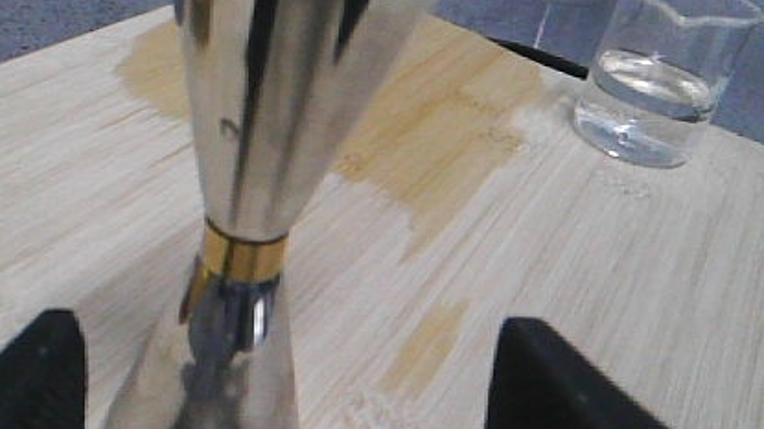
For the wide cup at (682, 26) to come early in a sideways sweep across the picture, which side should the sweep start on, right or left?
right
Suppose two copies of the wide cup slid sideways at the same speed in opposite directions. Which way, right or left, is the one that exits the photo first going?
right
